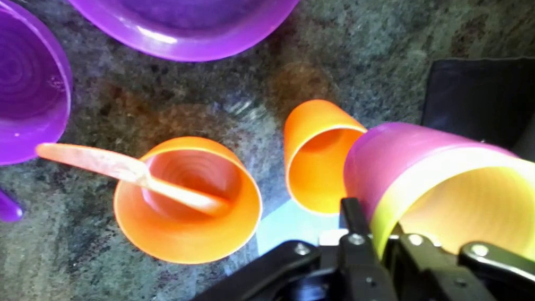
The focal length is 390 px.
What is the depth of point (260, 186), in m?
0.383
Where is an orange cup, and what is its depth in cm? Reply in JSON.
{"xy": [312, 153], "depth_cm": 36.3}
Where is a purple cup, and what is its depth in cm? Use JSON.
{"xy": [10, 68], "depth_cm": 29.1}
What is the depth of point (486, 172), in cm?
18.0
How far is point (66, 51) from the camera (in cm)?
29.4
